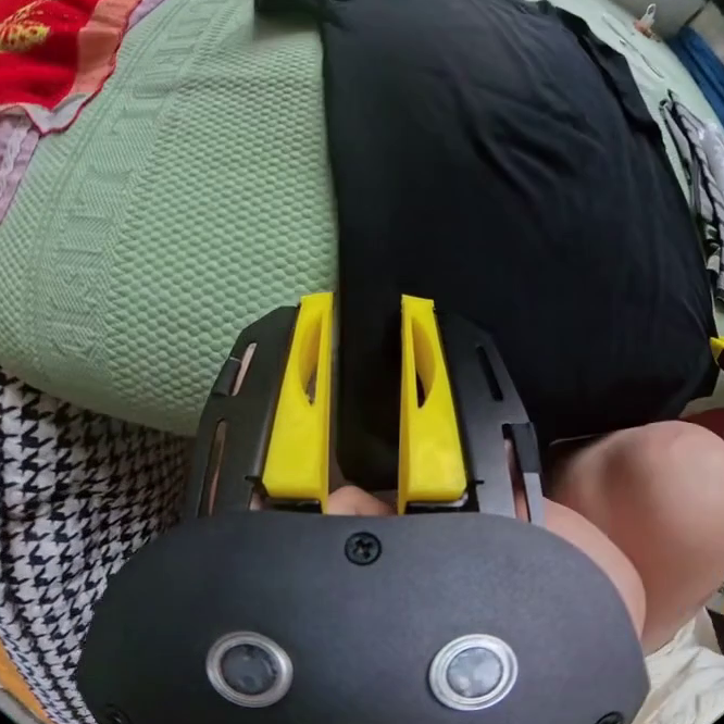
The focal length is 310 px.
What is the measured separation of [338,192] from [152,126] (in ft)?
0.56

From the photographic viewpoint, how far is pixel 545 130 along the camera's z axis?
0.21 metres

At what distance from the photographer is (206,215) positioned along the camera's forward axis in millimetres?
173

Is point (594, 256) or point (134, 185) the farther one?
point (594, 256)

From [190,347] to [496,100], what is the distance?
0.33 meters

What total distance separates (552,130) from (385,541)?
351mm

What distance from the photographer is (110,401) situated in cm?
17.9

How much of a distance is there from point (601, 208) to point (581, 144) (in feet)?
0.25

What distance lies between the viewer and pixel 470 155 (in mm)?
194

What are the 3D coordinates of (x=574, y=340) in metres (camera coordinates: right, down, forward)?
(0.177, -0.013, 0.218)

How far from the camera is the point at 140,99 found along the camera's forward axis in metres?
0.16

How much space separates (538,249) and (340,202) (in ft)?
0.53

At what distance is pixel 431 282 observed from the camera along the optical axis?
0.635ft

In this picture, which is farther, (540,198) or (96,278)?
(540,198)

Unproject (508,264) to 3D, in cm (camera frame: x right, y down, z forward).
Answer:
(11.0, -7.0, 20.4)

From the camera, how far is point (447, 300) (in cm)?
19.6

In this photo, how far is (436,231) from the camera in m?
0.19

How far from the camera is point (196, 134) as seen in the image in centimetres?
16.8

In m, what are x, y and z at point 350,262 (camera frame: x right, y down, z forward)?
(-0.007, -0.062, 0.184)

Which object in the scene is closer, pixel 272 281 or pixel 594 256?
pixel 272 281

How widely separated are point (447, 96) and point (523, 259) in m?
0.16
